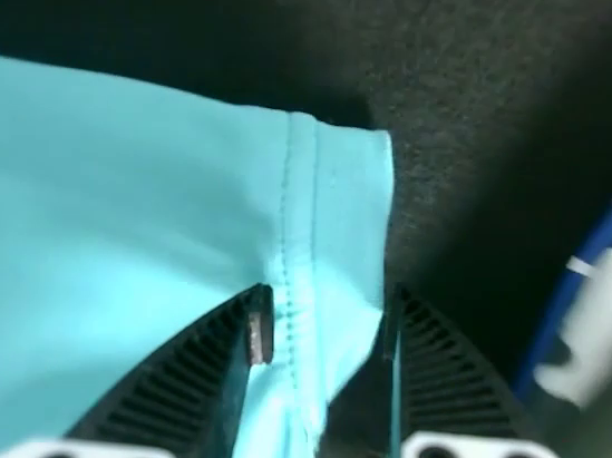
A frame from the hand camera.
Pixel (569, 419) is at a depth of 12 cm.
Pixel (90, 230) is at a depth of 14 cm.
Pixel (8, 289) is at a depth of 14 cm.
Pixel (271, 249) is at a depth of 14 cm.
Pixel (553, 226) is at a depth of 15 cm.
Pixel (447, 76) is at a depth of 14 cm.
